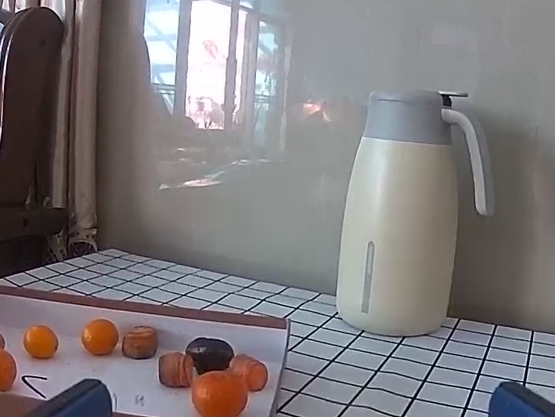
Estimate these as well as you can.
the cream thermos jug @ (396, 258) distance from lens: 25.1 inches
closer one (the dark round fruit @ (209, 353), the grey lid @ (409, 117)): The dark round fruit
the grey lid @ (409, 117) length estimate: 3.4 inches
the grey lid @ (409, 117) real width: 2.2 inches
